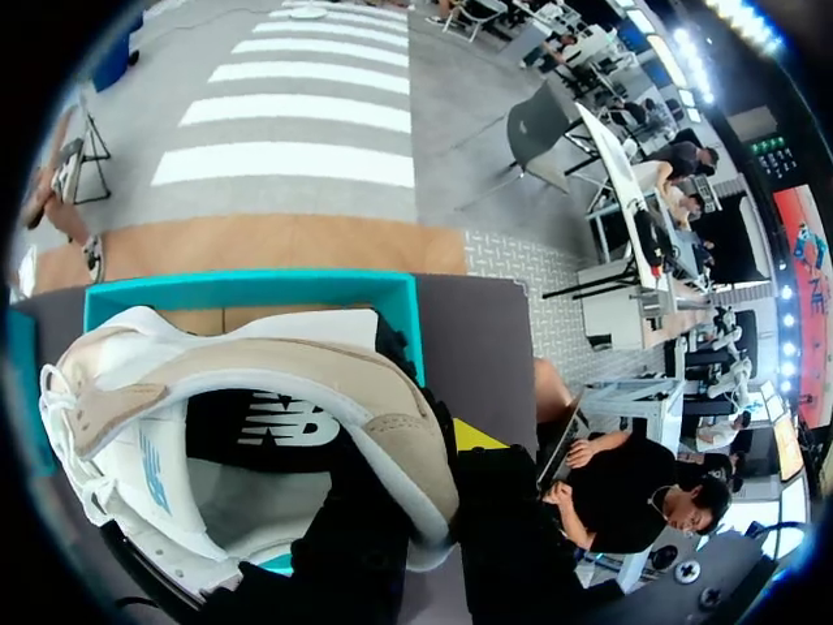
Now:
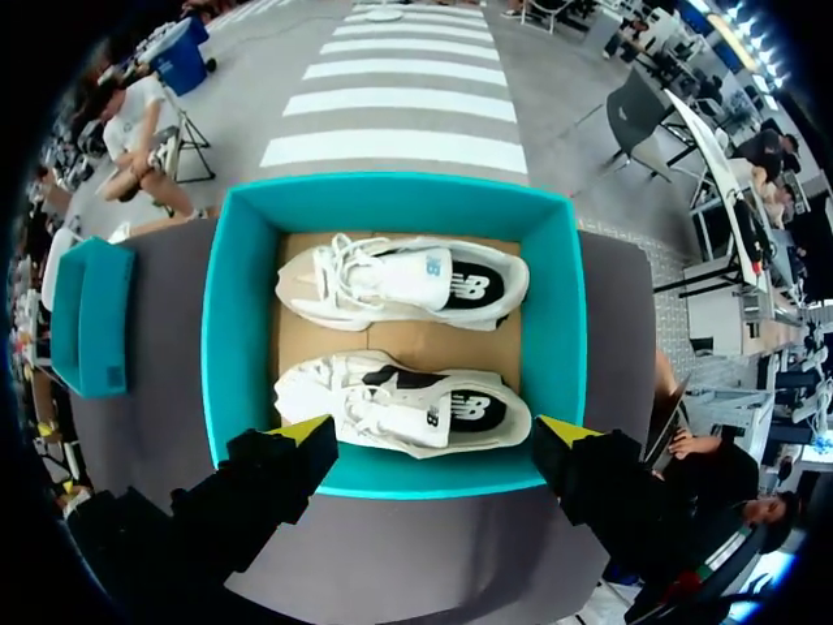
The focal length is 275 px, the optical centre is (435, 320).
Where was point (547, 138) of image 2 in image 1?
[441, 149]
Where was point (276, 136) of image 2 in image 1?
[171, 148]
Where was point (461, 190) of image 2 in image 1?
[292, 280]
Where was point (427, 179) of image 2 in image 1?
[253, 276]
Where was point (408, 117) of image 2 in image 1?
[300, 129]
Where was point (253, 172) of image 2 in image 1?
[144, 191]
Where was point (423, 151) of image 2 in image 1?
[310, 166]
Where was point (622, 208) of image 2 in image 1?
[514, 218]
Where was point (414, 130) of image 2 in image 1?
[304, 143]
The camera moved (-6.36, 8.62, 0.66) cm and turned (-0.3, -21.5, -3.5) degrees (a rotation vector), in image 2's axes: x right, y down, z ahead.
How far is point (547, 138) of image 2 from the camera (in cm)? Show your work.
Match in image 1: (441, 149)
Lens distortion: too large to triangulate
Estimated depth ~ 134.4 cm
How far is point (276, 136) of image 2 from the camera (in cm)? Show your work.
Match in image 1: (171, 148)
Lens distortion: too large to triangulate
Estimated depth ~ 112.9 cm
